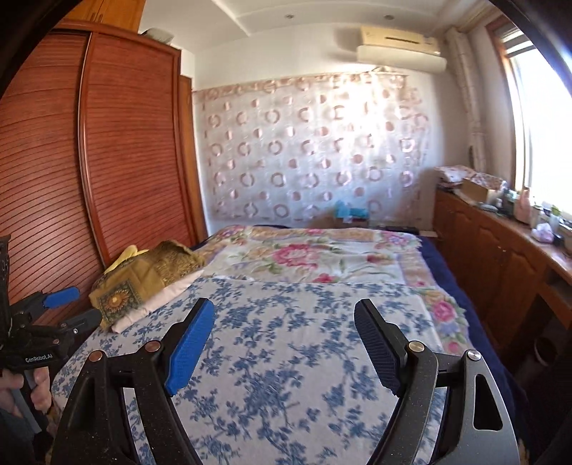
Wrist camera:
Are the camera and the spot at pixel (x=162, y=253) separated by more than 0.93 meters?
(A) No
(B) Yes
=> A
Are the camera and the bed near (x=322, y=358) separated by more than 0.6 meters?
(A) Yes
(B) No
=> B
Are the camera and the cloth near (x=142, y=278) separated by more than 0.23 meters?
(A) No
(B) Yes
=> B
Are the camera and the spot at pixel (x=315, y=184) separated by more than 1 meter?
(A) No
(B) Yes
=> B
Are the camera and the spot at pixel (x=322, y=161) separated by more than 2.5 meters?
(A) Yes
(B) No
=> B
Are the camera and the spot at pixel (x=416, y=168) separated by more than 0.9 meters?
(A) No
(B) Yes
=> B
